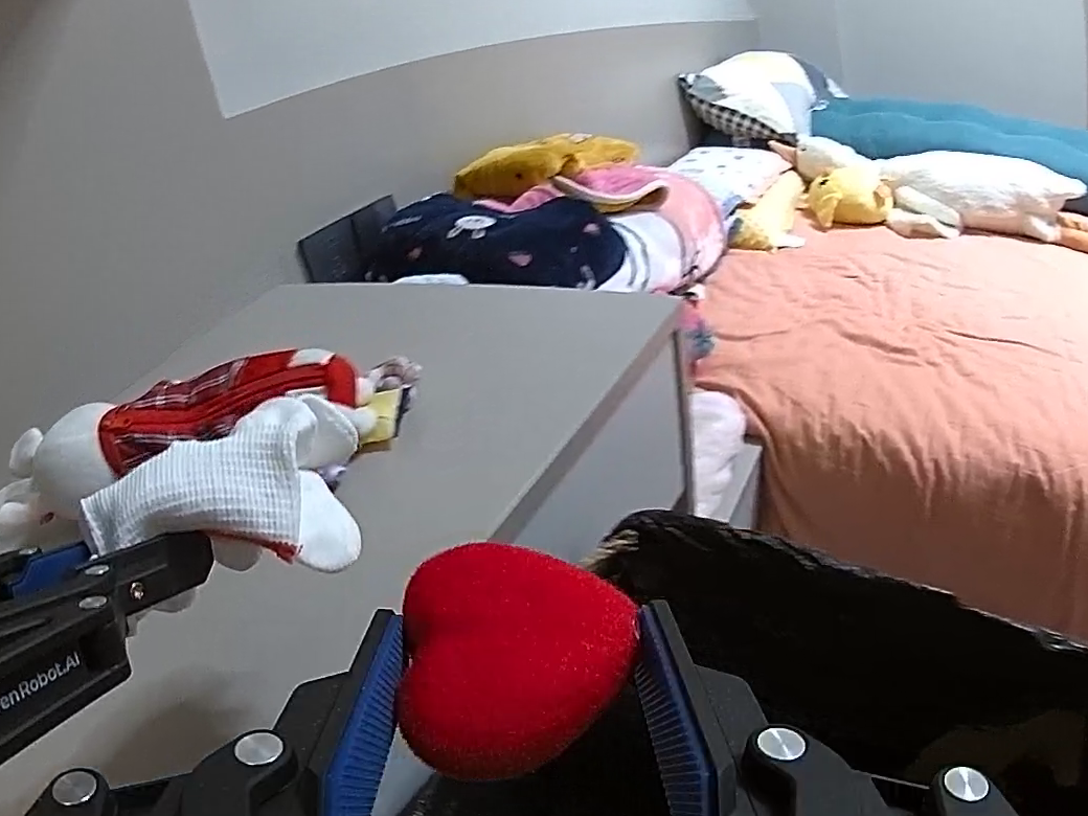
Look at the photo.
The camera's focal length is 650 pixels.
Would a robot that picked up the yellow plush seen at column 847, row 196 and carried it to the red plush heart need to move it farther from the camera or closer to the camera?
closer
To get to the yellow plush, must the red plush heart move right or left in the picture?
right
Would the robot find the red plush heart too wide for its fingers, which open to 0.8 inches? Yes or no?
Yes
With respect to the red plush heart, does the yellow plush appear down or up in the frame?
up
